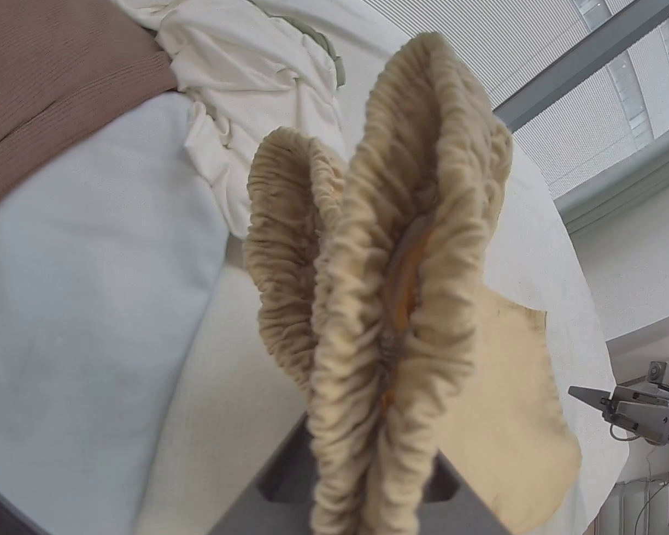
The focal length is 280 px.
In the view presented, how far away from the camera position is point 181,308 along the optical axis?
131 mm

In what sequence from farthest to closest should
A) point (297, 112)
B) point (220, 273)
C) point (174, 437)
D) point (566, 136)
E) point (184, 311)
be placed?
point (566, 136) > point (297, 112) > point (220, 273) > point (184, 311) > point (174, 437)

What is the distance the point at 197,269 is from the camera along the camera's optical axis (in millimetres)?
141

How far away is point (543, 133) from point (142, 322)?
1.688 meters

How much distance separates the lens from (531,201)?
2.308 feet

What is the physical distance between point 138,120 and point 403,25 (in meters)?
1.226

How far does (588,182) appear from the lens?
1.257 m

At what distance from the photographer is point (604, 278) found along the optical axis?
1.347 m

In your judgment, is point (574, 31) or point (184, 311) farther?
point (574, 31)

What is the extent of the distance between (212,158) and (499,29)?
139.1 centimetres

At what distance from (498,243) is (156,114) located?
452mm

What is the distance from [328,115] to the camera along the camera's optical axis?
21.1 centimetres

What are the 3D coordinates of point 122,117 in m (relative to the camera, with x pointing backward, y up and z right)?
(-0.121, 0.080, -0.117)

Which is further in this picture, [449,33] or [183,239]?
[449,33]

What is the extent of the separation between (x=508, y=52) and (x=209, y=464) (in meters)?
1.556

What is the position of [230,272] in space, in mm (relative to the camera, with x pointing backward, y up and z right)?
(-159, -3, -60)

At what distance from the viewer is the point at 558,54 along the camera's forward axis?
856mm

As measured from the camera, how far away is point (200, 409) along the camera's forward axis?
0.399 ft

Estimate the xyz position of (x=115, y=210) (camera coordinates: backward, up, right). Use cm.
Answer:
(-11.5, 2.5, -10.6)

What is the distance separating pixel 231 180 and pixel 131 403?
122mm

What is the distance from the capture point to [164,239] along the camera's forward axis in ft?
0.428

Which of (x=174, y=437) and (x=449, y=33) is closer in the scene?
(x=174, y=437)

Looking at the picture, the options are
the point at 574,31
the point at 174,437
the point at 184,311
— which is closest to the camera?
the point at 174,437
